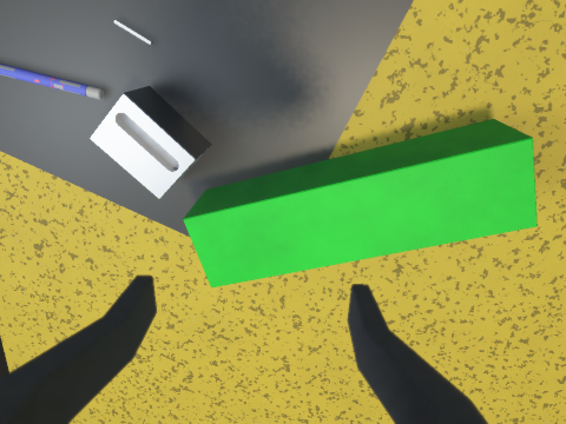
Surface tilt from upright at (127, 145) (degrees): 89°
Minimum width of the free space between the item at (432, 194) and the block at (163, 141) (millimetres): 23 millimetres
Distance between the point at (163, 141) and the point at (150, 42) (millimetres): 84 millimetres
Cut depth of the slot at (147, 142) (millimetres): 10 millimetres
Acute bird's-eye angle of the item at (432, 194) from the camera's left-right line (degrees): 16°
